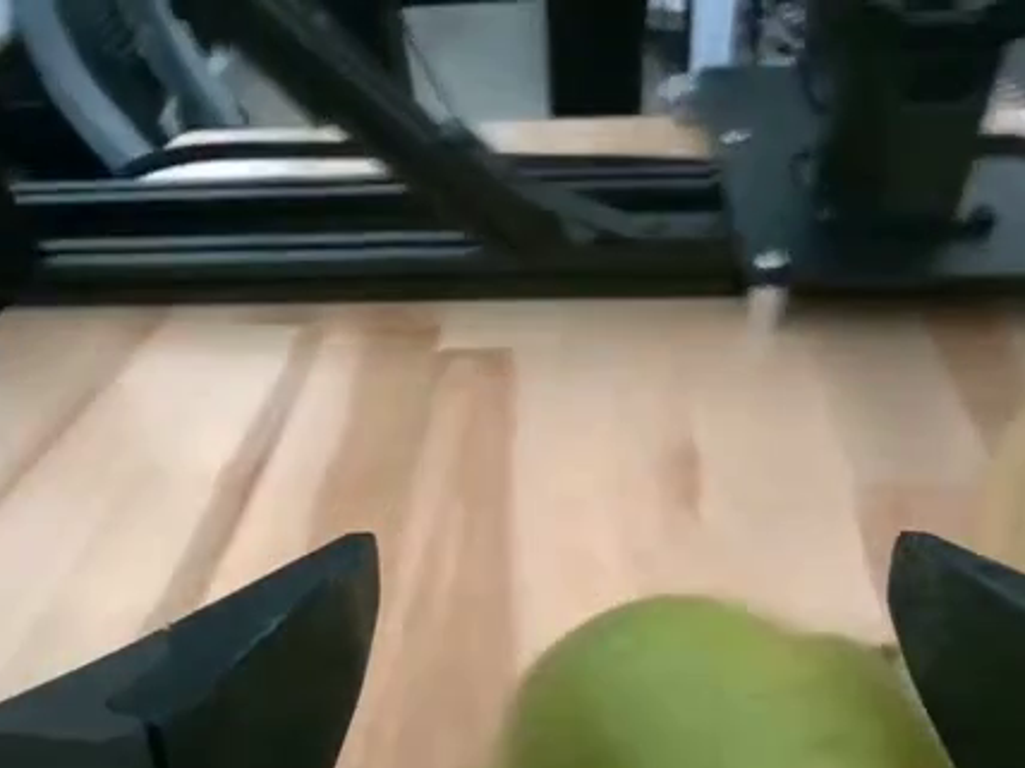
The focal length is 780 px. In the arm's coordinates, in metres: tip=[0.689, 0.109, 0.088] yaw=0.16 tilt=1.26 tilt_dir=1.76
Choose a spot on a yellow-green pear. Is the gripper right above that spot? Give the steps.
Yellow-green pear: at (712, 733)
Going straight down, the gripper lands at: (637, 615)
Error right in the image ≈ 0.008 m
Error up in the image ≈ -0.021 m
Image right, in the arm's axes = (cos(yaw), sin(yaw)) = (cos(0.16), sin(0.16)) = (0.987, 0.159)
Image up, in the arm's axes = (-sin(yaw), cos(yaw)) = (-0.159, 0.987)
Move = error right × image right + error up × image up = 0.008 × (0.987, 0.159) + (-0.021) × (-0.159, 0.987) = (0.011, -0.019) m
Goal = tip + move = (0.689, 0.109) + (0.011, -0.019) = (0.700, 0.090) m
Length of the move = √(0.011² + (-0.019)²) = 0.022 m
Lined up (within 0.02 m)? 0.022 ≥ 0.02, so no
